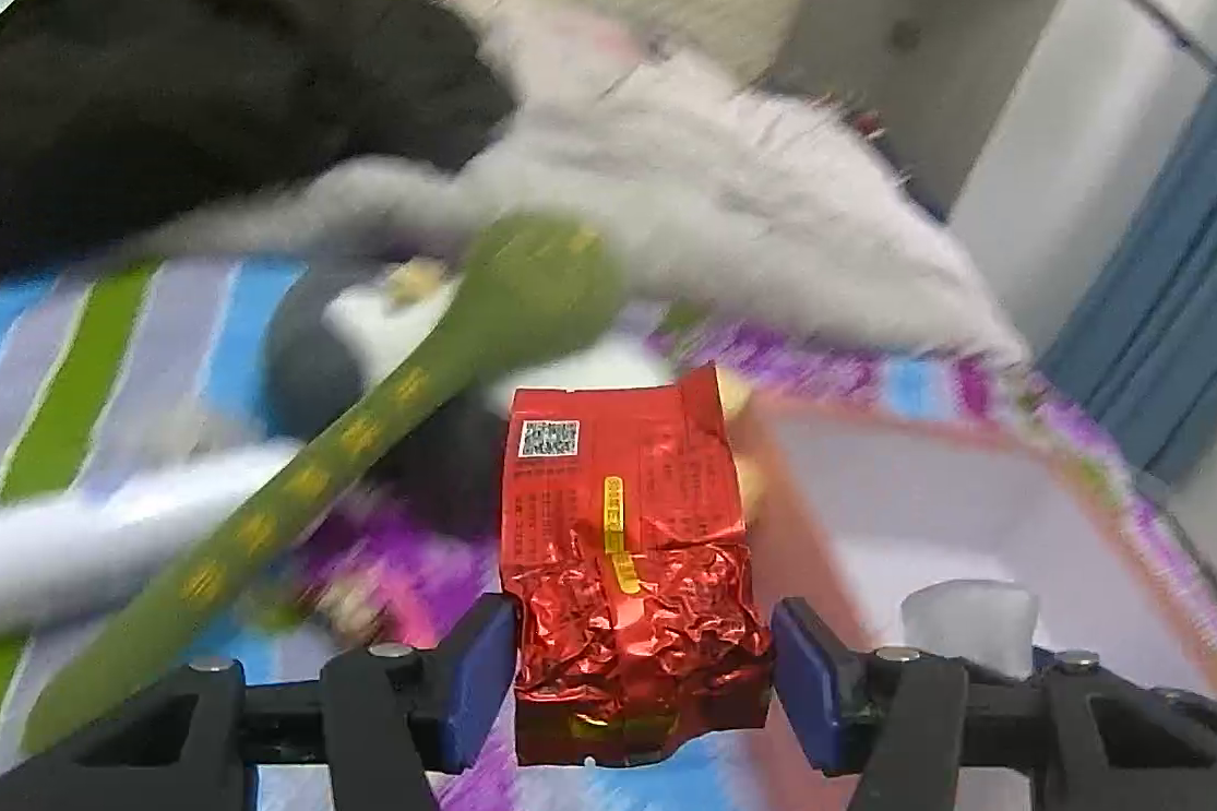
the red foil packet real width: 5.0 centimeters.
